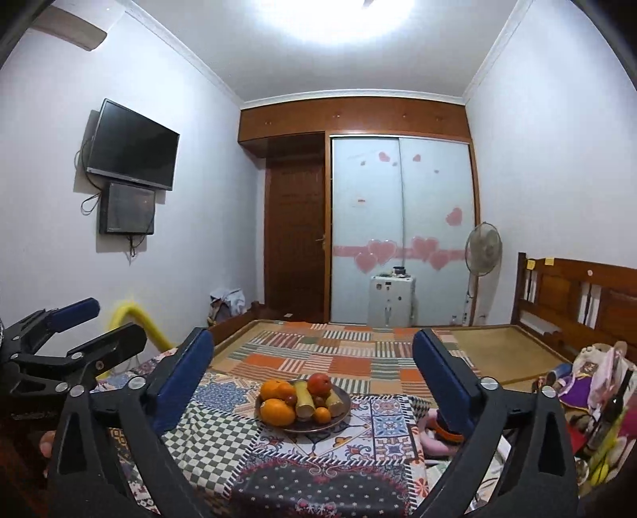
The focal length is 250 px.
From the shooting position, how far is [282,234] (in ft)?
10.103

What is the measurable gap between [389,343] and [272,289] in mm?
2132

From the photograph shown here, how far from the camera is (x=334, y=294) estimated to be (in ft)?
7.876

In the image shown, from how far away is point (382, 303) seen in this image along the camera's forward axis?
75.99 inches

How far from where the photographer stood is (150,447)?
4.1 centimetres

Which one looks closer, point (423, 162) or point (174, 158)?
point (174, 158)

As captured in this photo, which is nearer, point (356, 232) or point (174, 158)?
point (174, 158)

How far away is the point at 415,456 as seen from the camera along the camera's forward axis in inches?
11.25

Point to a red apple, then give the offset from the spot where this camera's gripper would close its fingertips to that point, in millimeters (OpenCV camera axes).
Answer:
(319, 383), offset (16, 191, 305)

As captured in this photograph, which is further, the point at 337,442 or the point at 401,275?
the point at 401,275

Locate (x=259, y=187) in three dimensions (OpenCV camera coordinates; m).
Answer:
(-0.681, -1.029, 3.111)

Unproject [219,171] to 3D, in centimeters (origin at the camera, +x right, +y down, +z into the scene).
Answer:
(-90.0, -91.2, 217.5)

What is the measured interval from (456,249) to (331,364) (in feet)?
5.831

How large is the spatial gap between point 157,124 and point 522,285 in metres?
2.698

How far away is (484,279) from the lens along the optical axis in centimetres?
173.0

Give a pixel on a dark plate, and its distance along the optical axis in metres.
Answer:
(343, 411), 0.413 metres

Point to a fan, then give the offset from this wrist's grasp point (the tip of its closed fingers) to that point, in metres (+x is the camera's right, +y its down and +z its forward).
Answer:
(483, 247), offset (1.323, -0.169, 1.433)

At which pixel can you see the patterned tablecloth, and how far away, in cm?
(382, 426), 38.3 cm

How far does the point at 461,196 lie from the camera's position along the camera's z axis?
2.035 metres

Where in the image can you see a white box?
(392, 299)

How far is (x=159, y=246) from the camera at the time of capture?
4.874ft

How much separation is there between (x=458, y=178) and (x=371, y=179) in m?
0.903
